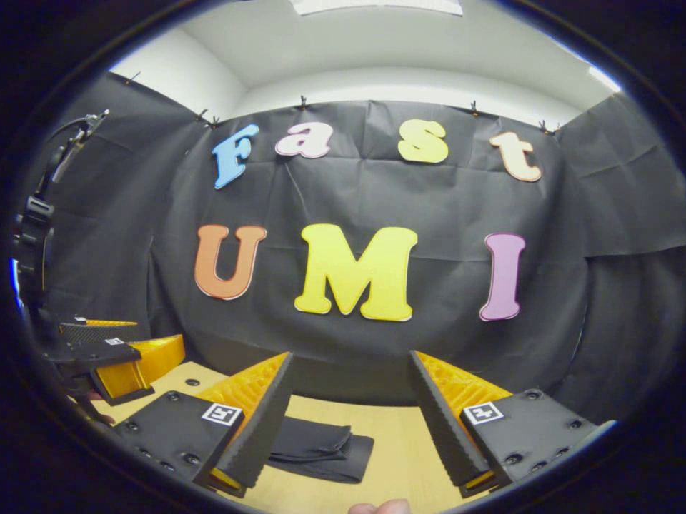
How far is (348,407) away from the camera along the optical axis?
596 mm

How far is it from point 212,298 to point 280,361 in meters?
0.743

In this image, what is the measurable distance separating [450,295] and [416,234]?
22.9cm

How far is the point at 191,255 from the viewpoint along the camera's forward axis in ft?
2.545

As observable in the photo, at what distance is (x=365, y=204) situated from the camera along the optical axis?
71.0 cm

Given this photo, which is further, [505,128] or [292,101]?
[292,101]

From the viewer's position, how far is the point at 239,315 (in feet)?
2.299

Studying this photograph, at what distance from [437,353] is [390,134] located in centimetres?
89.4

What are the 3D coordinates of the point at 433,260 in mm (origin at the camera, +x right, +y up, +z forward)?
(265, -12, 633)

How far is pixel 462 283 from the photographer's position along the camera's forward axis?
601 mm

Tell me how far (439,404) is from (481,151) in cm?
97.5

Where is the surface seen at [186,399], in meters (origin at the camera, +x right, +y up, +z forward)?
(-0.070, -0.069, 0.063)

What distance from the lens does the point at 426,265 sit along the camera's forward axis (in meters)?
0.634

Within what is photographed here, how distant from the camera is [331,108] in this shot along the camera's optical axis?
0.827 metres

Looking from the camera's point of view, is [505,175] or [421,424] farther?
[505,175]

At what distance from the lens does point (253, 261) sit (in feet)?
2.382

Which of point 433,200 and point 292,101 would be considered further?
point 292,101

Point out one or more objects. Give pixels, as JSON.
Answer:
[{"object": "folded jeans", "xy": [322, 450]}]
